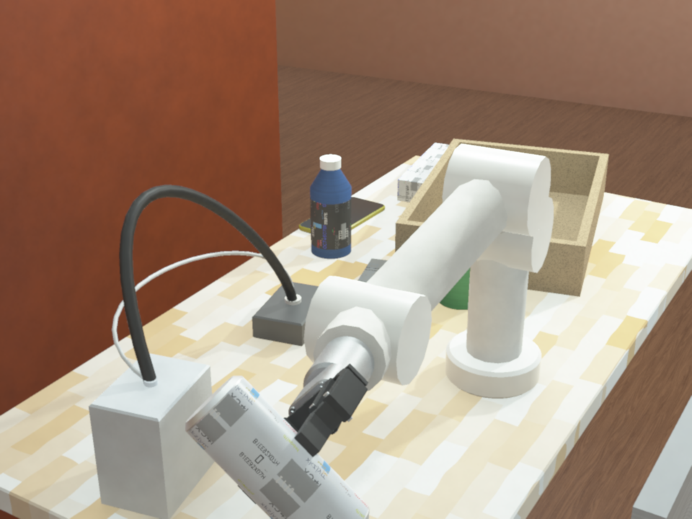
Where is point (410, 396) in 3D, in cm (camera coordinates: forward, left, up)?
(114.4, -7.3, -15.5)

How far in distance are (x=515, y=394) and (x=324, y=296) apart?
33.2 centimetres

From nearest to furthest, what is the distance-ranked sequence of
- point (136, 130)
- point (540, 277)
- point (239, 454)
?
1. point (239, 454)
2. point (540, 277)
3. point (136, 130)

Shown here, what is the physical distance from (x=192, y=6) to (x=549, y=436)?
1014 mm

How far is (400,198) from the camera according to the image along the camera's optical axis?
5.475 ft

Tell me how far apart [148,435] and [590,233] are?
2.405 ft

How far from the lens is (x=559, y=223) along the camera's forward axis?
5.186 ft

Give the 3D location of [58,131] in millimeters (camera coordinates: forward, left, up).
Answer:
(1516, 434, 193)

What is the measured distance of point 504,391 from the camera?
3.710 feet

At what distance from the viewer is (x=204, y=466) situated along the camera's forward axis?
1.008m

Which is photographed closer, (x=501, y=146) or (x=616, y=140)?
(x=501, y=146)

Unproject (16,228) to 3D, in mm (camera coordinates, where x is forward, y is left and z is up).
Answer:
(1489, 486, 45)

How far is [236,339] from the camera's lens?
4.130 feet

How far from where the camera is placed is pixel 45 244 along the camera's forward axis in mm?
1545

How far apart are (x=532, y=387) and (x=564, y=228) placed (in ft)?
1.554

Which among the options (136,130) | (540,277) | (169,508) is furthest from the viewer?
(136,130)

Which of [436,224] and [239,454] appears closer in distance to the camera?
[239,454]

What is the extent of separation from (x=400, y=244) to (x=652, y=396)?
1414 mm

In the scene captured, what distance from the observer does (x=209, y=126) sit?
1.832 m

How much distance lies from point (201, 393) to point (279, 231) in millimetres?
1157

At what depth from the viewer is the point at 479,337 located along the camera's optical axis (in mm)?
1136

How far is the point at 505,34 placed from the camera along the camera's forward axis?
493.6cm
